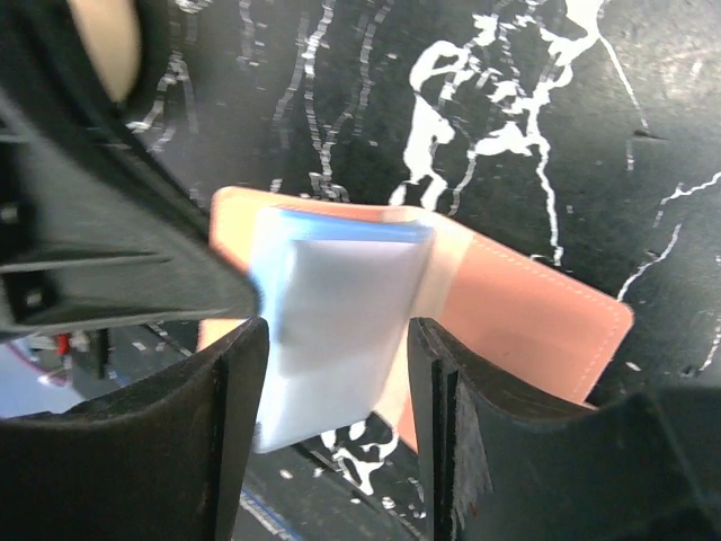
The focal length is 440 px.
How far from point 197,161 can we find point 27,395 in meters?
0.415

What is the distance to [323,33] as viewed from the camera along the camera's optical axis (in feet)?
0.601

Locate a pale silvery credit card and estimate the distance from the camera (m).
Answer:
(327,338), 0.165 m

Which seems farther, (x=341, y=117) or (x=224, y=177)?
(x=224, y=177)

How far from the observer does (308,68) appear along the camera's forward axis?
0.191m

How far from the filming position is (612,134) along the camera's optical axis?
139 millimetres

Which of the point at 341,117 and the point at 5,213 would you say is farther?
the point at 341,117

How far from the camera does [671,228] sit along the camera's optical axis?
0.136 metres

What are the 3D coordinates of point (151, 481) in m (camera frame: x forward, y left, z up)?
(0.064, 0.031, -0.030)

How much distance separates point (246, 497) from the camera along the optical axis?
0.297m

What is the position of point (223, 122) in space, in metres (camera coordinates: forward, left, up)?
(0.226, 0.070, 0.078)

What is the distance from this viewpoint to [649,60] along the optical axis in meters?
0.129

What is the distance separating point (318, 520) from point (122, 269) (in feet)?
0.654

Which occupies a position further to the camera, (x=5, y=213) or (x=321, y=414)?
(x=321, y=414)

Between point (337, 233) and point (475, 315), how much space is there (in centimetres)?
6.4

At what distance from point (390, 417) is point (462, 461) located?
13.0cm

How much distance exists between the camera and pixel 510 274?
0.526 ft

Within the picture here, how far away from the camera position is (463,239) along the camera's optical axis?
0.168 metres
